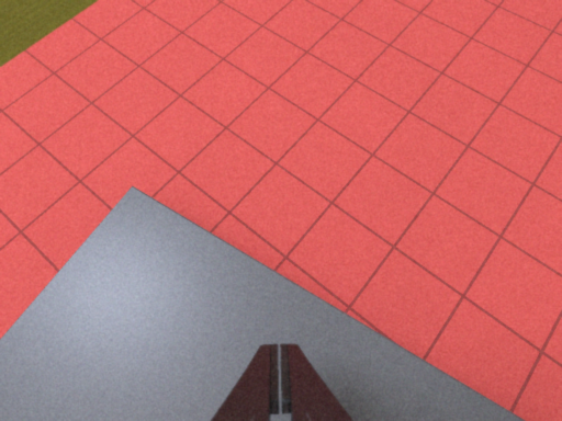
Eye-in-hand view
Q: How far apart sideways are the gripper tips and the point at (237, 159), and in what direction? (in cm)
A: left 2.2cm
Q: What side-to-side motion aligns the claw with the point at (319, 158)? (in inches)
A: right 1.0in
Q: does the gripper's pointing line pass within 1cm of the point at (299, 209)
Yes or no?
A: no
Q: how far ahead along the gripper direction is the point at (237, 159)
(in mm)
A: about 112mm
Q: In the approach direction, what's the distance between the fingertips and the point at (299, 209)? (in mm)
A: about 91mm
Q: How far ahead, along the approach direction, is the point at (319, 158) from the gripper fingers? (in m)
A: about 0.111m
